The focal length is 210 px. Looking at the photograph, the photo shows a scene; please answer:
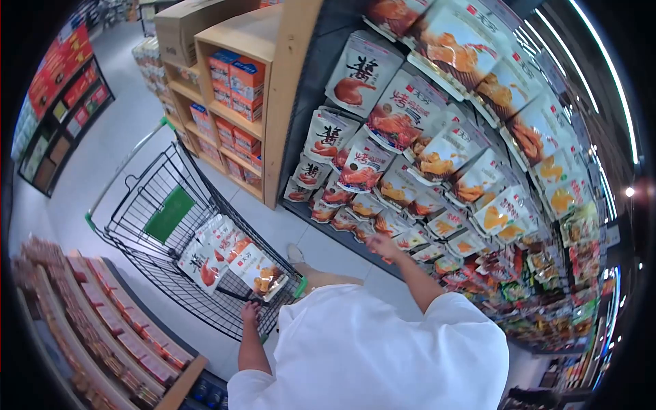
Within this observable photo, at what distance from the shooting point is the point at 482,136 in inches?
16.32

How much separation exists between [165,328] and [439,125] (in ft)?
5.65

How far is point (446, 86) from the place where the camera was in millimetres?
351

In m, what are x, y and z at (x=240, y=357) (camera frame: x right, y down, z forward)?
(-0.228, 0.385, 0.420)

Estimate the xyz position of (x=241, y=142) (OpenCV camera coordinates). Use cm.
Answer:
(-42.0, -33.6, 93.5)

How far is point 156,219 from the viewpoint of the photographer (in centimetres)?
65.8

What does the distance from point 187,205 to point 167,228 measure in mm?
145

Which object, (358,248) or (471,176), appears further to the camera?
(358,248)

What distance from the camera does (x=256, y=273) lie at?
879 millimetres

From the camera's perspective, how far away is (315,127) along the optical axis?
0.77 meters

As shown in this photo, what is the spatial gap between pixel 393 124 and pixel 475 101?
26.5cm

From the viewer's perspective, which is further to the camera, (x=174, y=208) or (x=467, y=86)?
(x=174, y=208)

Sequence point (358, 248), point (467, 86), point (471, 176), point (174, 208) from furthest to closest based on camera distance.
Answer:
point (358, 248)
point (174, 208)
point (471, 176)
point (467, 86)

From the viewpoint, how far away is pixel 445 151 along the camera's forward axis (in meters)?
0.55

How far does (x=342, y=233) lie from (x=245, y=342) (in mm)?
1065

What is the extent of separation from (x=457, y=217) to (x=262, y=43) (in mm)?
1036

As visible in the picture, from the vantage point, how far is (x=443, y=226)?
917 mm

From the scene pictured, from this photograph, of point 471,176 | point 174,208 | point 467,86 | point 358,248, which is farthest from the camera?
point 358,248

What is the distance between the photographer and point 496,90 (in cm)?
35.3

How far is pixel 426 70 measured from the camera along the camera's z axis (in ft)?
1.14

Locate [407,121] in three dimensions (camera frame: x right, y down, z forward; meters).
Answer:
(0.238, -0.265, 0.559)

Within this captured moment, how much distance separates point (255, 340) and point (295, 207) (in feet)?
3.33
